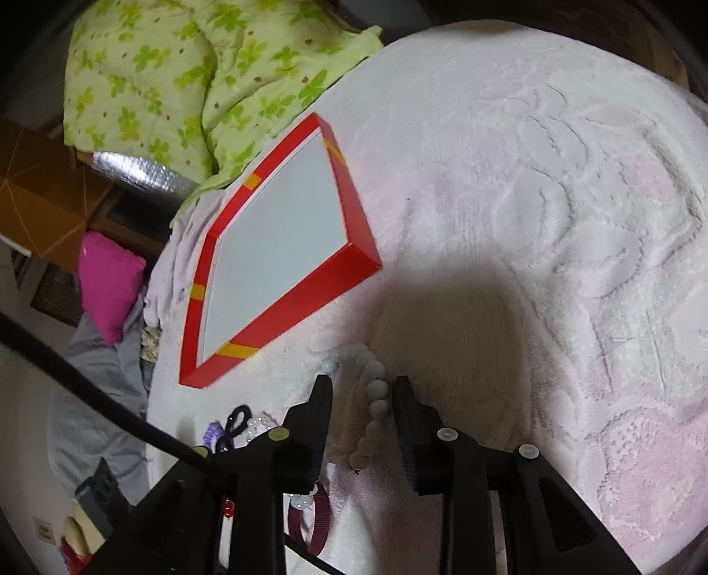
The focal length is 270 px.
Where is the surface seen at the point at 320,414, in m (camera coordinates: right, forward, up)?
(-0.014, 0.094, -0.037)

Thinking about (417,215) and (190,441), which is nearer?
(417,215)

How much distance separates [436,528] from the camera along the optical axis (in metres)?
0.091

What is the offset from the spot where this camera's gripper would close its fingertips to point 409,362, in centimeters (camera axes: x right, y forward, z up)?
(2.4, 0.0, 1.2)

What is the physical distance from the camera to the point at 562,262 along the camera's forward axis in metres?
0.094

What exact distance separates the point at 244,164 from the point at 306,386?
616 millimetres

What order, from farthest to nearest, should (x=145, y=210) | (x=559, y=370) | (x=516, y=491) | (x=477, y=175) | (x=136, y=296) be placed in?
(x=145, y=210) → (x=136, y=296) → (x=477, y=175) → (x=559, y=370) → (x=516, y=491)

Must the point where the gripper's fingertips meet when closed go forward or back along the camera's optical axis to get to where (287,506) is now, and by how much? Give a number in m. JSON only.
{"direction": "forward", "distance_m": 0.019}

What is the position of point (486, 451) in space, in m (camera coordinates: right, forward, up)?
(0.040, 0.070, -0.044)

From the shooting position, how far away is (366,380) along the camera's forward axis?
125 millimetres

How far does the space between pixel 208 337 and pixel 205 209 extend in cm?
42.6

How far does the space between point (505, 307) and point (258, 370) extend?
0.609 ft

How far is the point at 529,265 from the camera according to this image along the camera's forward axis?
0.105 m

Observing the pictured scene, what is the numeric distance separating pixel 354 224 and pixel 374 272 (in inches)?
1.26

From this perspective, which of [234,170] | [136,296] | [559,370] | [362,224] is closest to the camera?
[559,370]

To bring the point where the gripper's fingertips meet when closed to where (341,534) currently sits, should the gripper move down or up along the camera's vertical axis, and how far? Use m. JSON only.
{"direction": "down", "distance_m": 0.091}

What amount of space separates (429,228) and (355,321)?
2.77 inches

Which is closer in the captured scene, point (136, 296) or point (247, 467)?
point (247, 467)

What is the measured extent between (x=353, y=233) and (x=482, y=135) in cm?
11.6

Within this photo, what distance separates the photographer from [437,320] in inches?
5.03

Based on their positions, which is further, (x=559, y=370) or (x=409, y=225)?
(x=409, y=225)

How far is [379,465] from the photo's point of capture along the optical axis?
119mm

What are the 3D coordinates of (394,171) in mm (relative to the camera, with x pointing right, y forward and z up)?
(27, 189, 109)

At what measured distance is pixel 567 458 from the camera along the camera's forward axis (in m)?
0.071

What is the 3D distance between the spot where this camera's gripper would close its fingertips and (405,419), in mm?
44

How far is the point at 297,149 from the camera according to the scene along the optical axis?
309 mm

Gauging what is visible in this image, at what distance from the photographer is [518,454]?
6.5 cm
